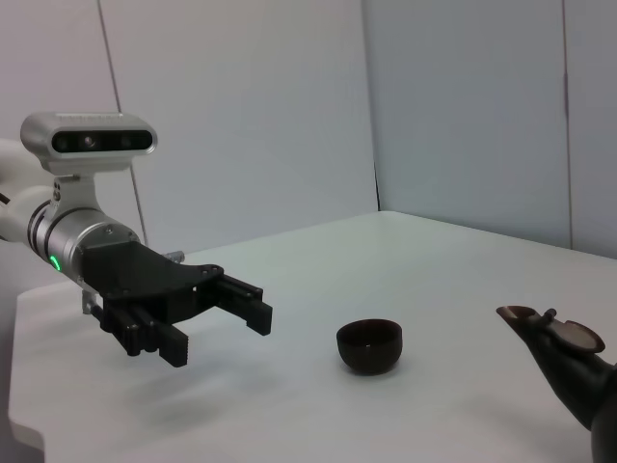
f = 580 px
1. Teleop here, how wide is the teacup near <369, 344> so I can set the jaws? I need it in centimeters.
Around 4.9 cm, I'd say.
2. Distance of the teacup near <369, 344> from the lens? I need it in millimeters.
472 mm or so.
